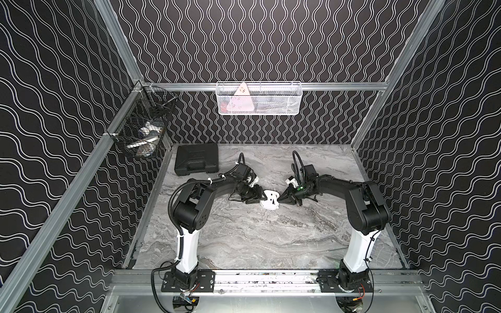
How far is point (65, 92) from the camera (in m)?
0.56
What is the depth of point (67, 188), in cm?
57.0
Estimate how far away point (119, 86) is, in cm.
81.7
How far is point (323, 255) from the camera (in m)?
0.83
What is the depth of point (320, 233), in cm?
88.4
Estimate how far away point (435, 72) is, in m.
0.71
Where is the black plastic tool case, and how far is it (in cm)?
(195, 157), 109.4 cm
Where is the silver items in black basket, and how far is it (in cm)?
(148, 135), 87.2 cm
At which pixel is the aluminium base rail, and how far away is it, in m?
(268, 276), 0.778 m
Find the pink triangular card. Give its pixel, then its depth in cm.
(242, 100), 88.1 cm
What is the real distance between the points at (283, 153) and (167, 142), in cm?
73.3
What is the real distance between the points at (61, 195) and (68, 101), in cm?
27.7
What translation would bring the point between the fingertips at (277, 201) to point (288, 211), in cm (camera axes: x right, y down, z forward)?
5.5, 5.1, 1.4
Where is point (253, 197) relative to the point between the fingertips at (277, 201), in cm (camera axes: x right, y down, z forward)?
-11.6, -3.3, -6.5
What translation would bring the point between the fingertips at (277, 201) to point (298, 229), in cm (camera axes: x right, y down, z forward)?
9.3, 12.0, -4.0
